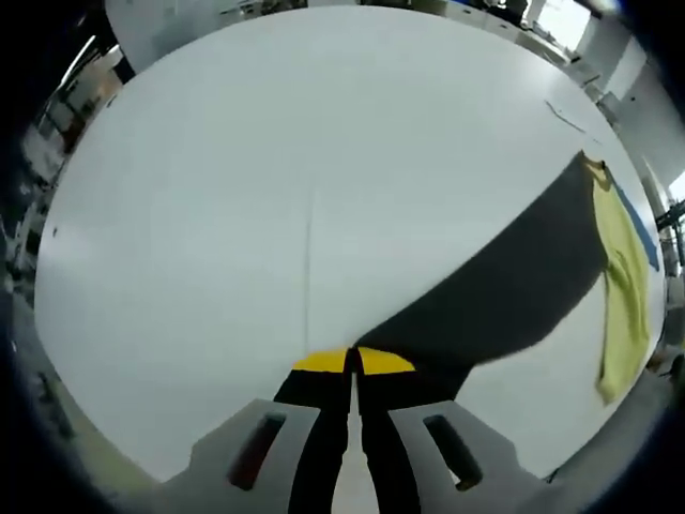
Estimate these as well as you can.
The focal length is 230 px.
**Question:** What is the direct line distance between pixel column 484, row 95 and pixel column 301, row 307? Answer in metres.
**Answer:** Around 0.358 m, point to point.

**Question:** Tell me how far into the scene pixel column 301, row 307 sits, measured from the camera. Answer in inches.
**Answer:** Somewhere near 5.7 in.

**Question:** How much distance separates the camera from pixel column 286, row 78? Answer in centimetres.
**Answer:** Roughly 23.0 cm.

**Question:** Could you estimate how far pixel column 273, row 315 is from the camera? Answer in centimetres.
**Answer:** Close to 14.3 cm.

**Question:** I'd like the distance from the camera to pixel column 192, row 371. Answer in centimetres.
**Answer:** Its depth is about 12.7 cm.

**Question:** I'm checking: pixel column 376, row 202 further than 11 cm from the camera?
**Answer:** yes

